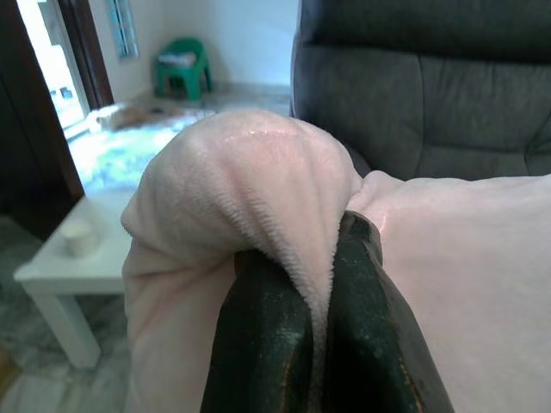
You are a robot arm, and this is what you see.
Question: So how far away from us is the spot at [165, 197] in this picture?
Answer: 7.5 cm or so.

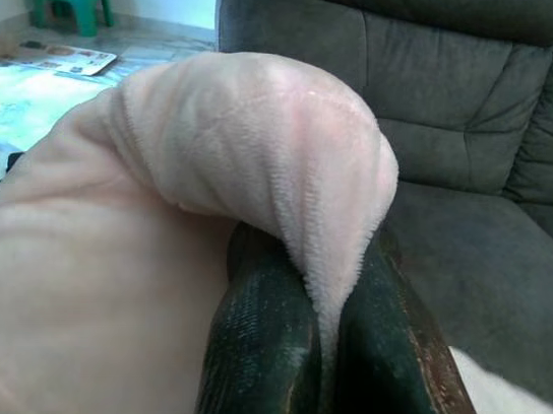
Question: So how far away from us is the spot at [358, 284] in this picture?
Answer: 6.1 cm or so.

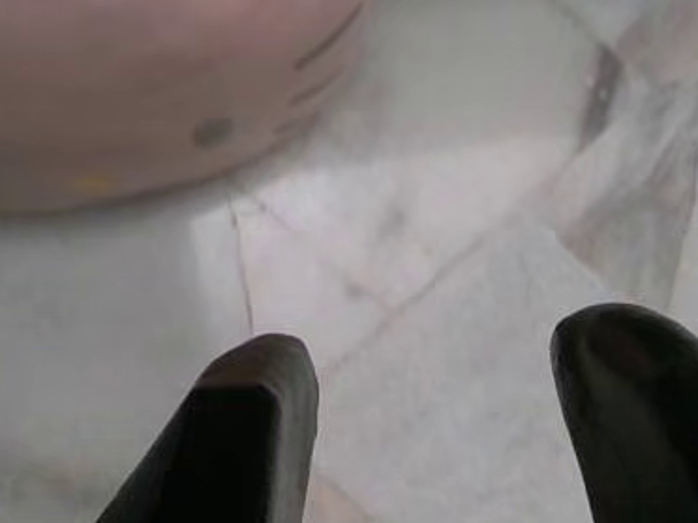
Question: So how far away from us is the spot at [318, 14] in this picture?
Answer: 52.3 cm or so.

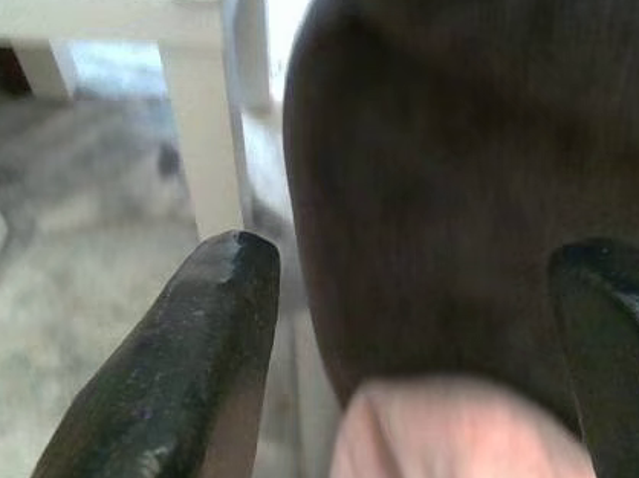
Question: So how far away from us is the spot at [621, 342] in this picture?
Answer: 7.1 cm or so.

